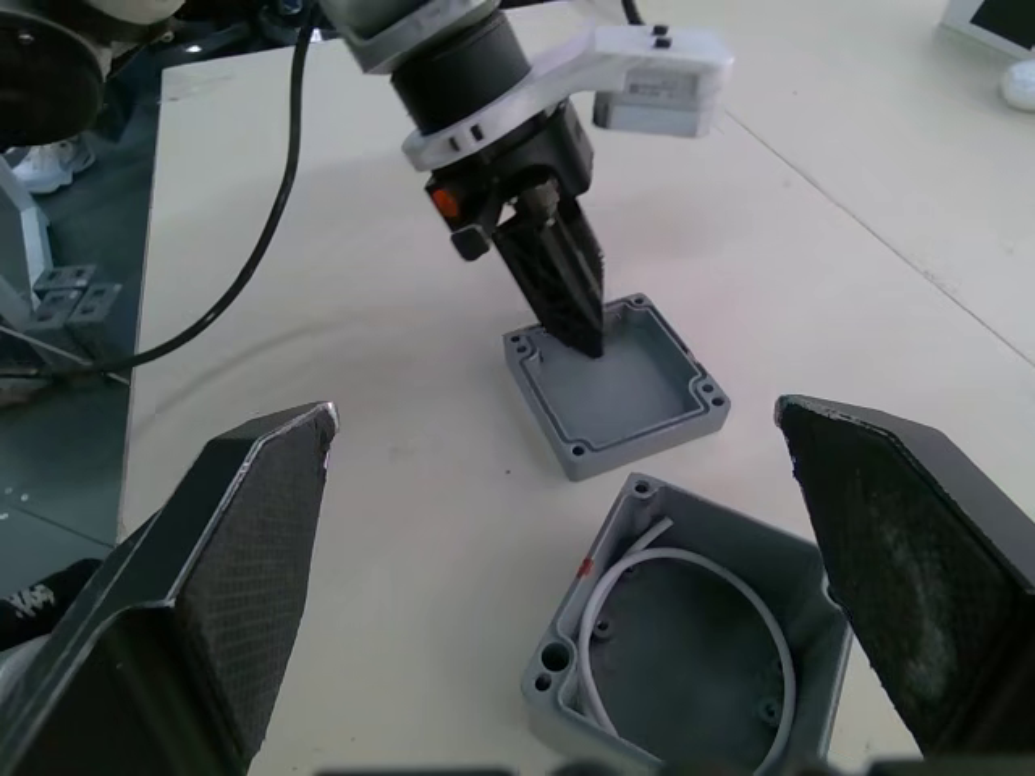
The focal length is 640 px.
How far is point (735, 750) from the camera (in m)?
0.187
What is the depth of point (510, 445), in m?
0.274
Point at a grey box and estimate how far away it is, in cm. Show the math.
Position in the image: (608, 411)
Edge pixels: (533, 410), (691, 354)
Apparent size = sqrt((691 - 533)**2 + (410 - 354)**2) = 168 px
Actual size ~ 7.4 cm
Distance from the camera = focal length * actual size / apparent size = 640 * 7.4 / 168 = 28.2 cm
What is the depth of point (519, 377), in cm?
27.8
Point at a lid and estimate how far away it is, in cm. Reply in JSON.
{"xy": [925, 545], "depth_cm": 6.8}
